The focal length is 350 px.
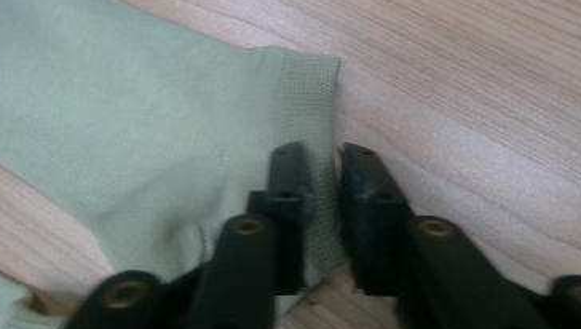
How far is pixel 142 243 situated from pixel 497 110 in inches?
4.67

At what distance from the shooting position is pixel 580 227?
108 millimetres

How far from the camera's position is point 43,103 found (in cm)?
10.7

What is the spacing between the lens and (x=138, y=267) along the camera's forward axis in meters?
0.094

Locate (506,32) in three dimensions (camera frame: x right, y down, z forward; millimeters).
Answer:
(76, -46, 121)

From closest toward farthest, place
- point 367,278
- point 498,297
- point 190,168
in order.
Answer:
point 498,297 < point 367,278 < point 190,168

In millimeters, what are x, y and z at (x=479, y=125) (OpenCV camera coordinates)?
(63, -13, 116)

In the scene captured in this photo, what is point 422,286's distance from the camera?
0.201 ft

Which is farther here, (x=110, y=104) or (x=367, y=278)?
(x=110, y=104)

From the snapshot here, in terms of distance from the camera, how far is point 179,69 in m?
0.105

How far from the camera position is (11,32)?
11.4 centimetres

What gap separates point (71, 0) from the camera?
0.114m

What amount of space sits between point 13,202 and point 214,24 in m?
0.095

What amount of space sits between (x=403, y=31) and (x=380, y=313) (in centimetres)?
9.6

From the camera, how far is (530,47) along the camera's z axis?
0.120m

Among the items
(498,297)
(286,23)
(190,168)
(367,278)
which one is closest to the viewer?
(498,297)

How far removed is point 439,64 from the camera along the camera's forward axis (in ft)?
0.394

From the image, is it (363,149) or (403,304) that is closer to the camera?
(403,304)

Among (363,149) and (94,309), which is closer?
(94,309)

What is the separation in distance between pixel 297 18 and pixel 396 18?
1.41 inches

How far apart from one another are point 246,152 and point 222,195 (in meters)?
0.014

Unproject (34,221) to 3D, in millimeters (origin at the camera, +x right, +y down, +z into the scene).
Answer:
(-89, 20, 118)
